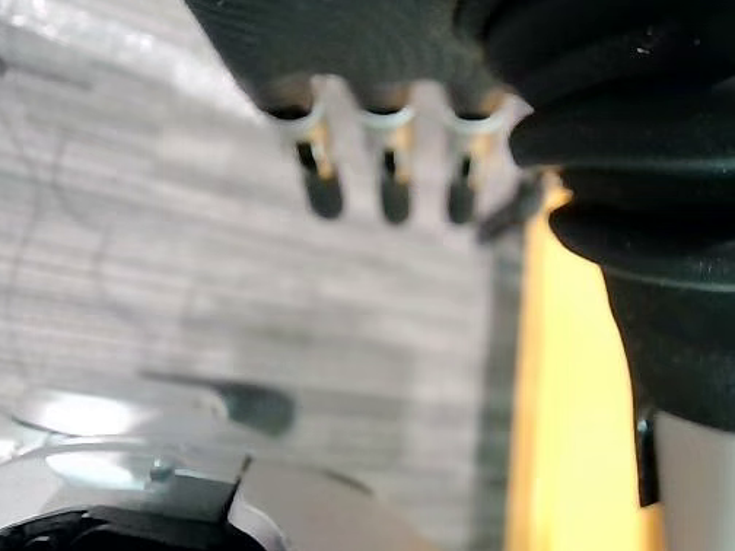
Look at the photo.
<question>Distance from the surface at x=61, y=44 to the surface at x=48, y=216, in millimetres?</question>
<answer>Around 217 millimetres.</answer>
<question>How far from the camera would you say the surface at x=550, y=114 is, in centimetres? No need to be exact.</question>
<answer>7 centimetres.</answer>
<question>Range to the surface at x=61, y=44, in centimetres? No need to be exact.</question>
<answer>Roughly 58 centimetres from the viewpoint.</answer>
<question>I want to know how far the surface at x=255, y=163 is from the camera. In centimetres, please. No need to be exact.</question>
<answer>63 centimetres from the camera.</answer>
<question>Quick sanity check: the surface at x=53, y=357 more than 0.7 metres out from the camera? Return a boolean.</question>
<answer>False</answer>
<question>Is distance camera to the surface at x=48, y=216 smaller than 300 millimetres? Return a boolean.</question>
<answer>False</answer>
